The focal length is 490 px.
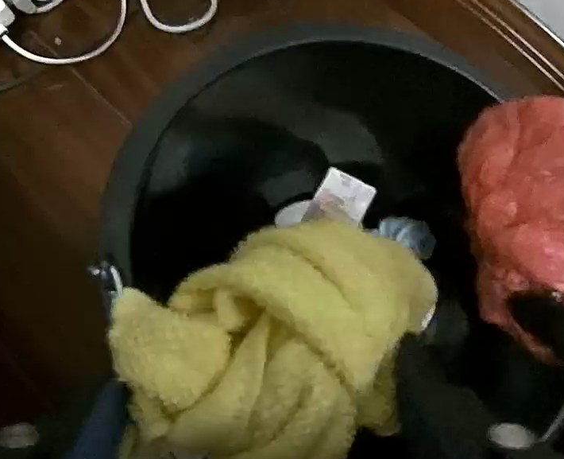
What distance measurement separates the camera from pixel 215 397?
106 mm

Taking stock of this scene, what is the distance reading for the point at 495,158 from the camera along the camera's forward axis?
6.46 inches

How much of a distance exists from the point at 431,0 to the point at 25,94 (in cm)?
52.9

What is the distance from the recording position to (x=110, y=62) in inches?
19.20

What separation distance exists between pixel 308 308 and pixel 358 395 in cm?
2.5

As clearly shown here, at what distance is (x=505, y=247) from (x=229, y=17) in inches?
18.78

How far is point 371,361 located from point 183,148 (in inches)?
6.29

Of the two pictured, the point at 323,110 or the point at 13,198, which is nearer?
the point at 323,110

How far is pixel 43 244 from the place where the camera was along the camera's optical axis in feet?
1.351

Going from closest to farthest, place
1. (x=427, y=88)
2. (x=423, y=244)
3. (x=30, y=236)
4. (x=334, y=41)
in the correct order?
(x=334, y=41)
(x=427, y=88)
(x=423, y=244)
(x=30, y=236)

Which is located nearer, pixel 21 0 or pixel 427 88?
pixel 427 88

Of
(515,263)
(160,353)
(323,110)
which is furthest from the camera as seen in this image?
(323,110)

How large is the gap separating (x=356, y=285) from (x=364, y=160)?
23.9 centimetres

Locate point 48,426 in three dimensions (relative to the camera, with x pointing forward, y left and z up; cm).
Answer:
(8.2, 4.5, -3.9)

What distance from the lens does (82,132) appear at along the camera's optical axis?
1.495 feet

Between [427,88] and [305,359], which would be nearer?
[305,359]

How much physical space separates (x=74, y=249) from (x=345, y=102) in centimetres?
27.9

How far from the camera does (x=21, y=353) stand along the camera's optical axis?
376mm

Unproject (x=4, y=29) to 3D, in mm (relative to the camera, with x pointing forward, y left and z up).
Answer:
(443, 307, 221)

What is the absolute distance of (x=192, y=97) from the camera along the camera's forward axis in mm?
211

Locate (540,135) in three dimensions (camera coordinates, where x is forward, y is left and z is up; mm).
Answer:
(155, -93, 33)

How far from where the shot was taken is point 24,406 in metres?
0.362

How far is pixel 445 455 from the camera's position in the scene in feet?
0.266
